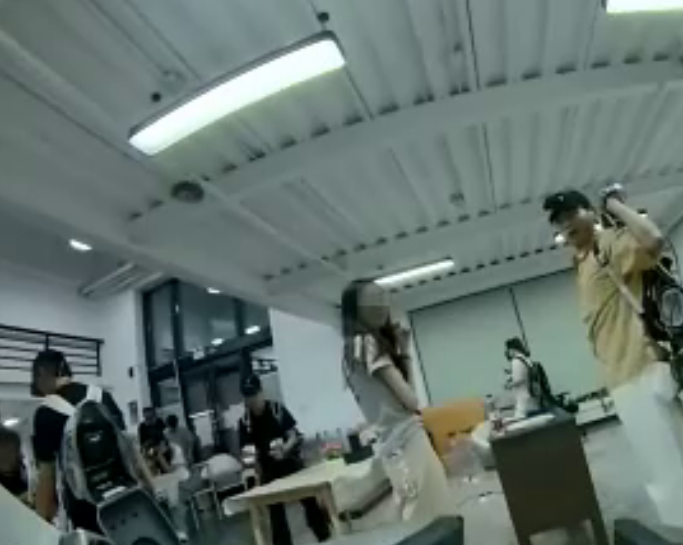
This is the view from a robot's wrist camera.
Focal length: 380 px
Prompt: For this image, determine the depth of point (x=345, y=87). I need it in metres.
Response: I'd say 2.434 m.

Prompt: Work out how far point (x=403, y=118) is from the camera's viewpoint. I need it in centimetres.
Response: 257.7 cm from the camera.

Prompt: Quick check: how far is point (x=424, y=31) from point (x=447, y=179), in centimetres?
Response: It comes to 164.1 cm.

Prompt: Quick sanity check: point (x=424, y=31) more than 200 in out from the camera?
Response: No.

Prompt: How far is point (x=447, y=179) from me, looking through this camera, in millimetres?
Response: 3496 mm or so.

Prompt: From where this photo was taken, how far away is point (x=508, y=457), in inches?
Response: It's about 66.1 in away.

